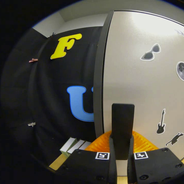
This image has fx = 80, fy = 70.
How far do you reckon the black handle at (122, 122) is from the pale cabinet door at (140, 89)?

6.9 centimeters.

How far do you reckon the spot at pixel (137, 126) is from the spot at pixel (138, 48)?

16.8 centimeters.

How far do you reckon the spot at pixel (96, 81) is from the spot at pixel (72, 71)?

56.8 centimeters.

